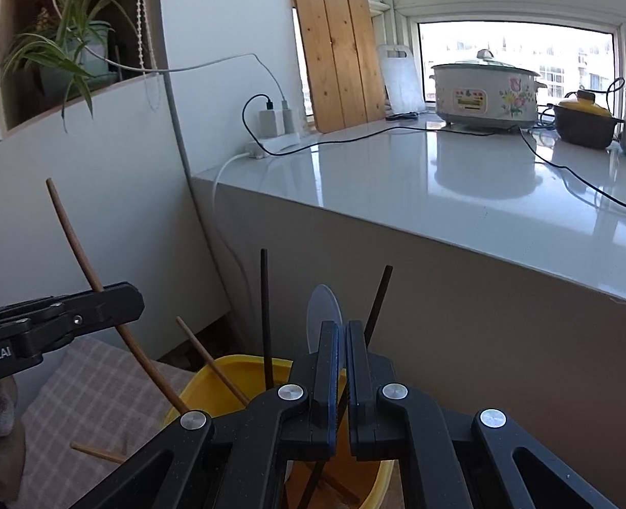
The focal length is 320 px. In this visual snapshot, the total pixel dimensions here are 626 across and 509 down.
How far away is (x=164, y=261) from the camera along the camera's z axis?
1.811 feet

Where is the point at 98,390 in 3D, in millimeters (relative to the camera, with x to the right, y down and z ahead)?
(-321, 199, 354)

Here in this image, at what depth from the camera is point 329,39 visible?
2.009ft

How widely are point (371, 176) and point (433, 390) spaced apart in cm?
25.9

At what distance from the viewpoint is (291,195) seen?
1.161ft

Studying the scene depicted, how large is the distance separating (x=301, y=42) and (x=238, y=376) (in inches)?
25.89

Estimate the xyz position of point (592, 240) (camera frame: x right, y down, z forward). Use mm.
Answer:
(231, -11, 186)

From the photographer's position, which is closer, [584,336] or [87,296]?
[87,296]

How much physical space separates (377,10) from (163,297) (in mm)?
960

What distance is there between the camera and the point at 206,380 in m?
0.21

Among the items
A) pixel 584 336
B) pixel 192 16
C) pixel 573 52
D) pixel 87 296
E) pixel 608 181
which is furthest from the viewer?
pixel 573 52

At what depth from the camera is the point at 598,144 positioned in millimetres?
423

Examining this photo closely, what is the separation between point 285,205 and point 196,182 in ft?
0.84

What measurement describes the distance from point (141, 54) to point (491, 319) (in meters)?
0.60

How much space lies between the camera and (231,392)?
214 mm

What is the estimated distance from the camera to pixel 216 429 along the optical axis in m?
0.07

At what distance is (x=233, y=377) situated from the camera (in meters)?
0.22

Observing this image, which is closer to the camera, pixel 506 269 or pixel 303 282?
pixel 506 269

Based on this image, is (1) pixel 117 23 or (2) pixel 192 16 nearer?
(1) pixel 117 23

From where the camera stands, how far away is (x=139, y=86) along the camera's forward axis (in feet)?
1.36

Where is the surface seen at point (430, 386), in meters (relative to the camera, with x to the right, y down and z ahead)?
(0.121, 0.141, 0.296)

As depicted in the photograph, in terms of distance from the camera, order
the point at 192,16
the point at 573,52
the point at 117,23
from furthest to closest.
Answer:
the point at 573,52
the point at 192,16
the point at 117,23

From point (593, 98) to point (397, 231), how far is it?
63.1 centimetres
